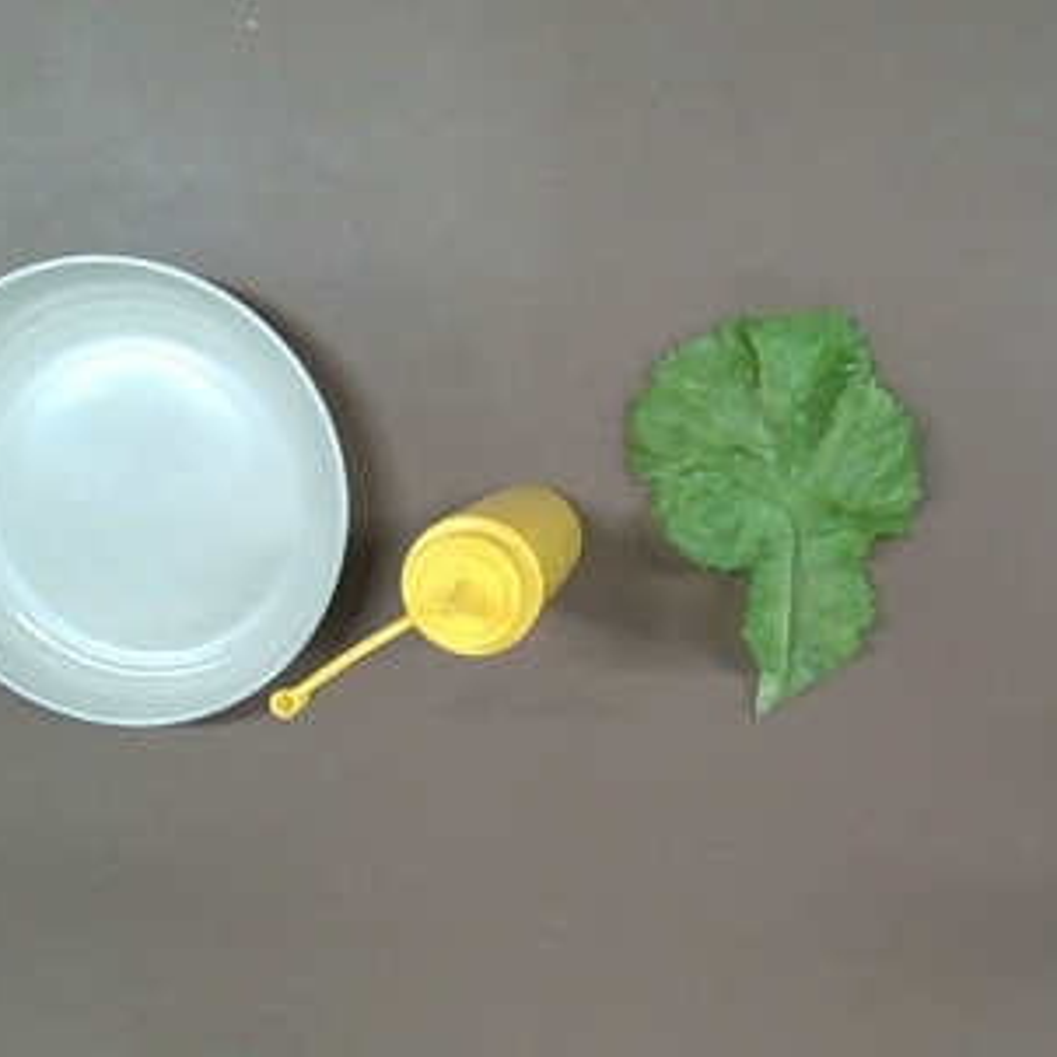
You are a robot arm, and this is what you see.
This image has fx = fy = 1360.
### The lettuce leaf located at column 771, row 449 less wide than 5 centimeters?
no

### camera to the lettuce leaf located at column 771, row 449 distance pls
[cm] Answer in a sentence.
The estimated depth of the lettuce leaf located at column 771, row 449 from the camera is 56.5 centimeters.

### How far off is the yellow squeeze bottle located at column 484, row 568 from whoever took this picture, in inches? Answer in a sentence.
From the viewpoint of this photo, the yellow squeeze bottle located at column 484, row 568 is 17.3 inches away.

